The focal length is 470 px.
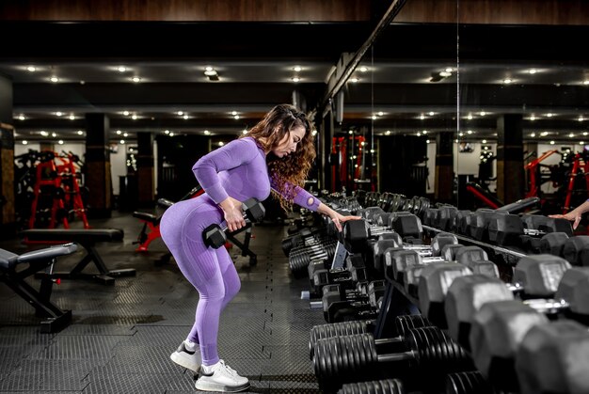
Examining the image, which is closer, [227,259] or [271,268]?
[227,259]

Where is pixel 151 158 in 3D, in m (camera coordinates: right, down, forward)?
(-4.90, -1.32, 16.09)

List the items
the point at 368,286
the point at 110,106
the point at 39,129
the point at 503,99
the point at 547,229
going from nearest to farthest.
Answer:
the point at 547,229 → the point at 368,286 → the point at 503,99 → the point at 110,106 → the point at 39,129

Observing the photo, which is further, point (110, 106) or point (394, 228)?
point (110, 106)

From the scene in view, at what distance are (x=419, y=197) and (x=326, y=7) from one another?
2.80 m

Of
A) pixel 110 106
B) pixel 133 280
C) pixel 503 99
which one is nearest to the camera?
pixel 133 280

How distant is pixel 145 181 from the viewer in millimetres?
16203

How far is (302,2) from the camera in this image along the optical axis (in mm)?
5090

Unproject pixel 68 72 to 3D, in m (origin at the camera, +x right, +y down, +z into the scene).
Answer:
(-3.71, -2.04, 7.72)

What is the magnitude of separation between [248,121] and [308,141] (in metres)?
11.4

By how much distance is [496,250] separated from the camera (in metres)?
1.77

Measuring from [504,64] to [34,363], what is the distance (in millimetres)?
5323

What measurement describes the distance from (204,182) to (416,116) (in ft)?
32.9

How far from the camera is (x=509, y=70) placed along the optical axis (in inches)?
219

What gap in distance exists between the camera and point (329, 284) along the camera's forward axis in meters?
2.73

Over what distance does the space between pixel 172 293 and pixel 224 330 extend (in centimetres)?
115

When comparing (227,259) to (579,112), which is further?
(579,112)

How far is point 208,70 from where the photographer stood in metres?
7.46

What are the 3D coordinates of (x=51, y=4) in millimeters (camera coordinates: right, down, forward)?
(-2572, -2040, 4980)

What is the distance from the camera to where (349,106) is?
8.86 metres

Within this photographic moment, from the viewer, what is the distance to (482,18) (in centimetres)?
485

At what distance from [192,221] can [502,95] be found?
5171mm

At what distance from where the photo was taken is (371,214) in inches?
102
